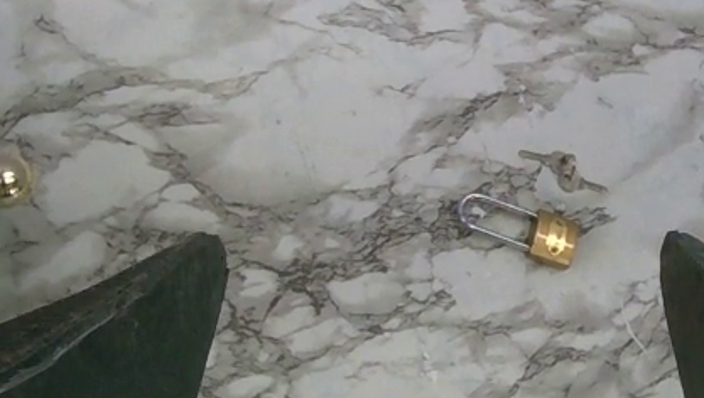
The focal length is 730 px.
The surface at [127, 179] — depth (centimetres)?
Somewhere near 39.7 centimetres.
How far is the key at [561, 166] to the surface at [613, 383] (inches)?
It's about 5.3 inches.
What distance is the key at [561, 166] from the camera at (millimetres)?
I'd say 449 millimetres.
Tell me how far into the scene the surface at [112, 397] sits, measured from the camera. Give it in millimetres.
That's 110 millimetres.
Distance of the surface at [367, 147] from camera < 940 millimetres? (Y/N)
Y
